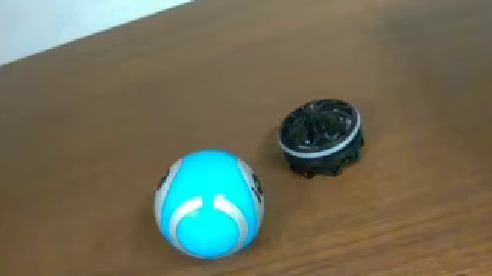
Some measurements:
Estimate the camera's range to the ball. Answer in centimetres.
25.0 cm.
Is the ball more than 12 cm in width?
No.
